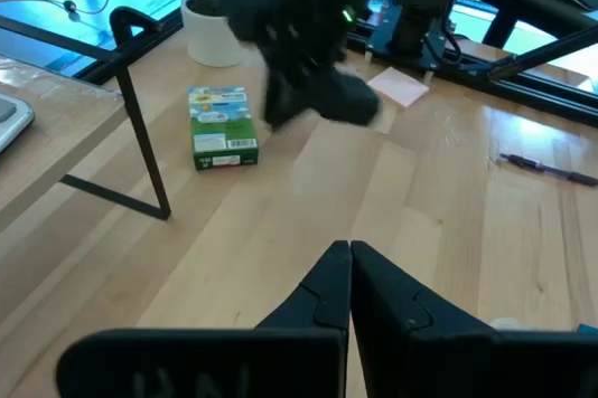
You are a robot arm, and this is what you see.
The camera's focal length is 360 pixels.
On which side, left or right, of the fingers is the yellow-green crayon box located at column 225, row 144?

left

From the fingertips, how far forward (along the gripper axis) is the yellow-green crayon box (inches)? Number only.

12.2

